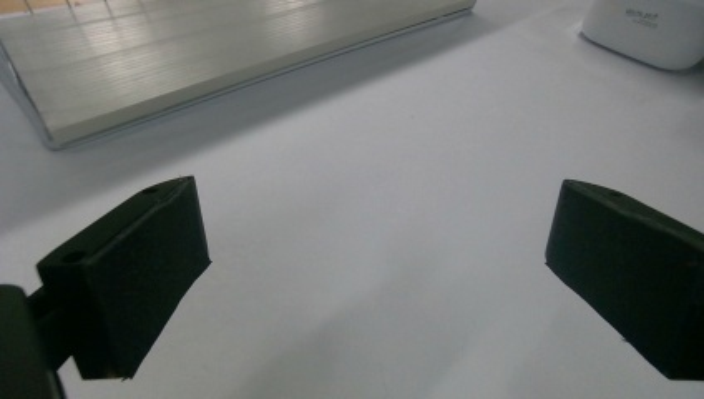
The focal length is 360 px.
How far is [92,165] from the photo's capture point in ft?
0.651

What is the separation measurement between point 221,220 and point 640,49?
39.4cm

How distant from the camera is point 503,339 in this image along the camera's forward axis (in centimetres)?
15.3

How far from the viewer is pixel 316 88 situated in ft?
0.867

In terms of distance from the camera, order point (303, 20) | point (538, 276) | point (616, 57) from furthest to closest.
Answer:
point (616, 57) > point (303, 20) > point (538, 276)

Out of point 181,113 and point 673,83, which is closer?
point 181,113

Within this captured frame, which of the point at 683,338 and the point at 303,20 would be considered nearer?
the point at 683,338

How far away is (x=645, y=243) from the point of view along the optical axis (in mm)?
69

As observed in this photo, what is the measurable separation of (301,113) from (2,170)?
0.166m

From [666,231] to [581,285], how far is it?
25 millimetres

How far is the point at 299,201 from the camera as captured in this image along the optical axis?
193mm

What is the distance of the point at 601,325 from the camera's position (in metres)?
0.161

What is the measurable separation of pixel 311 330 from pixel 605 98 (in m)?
0.297

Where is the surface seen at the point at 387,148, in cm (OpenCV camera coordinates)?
(2.2, -3.2, 22.8)

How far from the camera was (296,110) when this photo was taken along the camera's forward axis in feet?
0.805

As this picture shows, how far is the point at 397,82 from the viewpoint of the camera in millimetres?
281

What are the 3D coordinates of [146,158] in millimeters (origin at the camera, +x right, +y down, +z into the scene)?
(-117, -23, 205)

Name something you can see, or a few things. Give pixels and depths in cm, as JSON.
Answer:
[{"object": "container", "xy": [648, 29], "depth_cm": 31.6}]
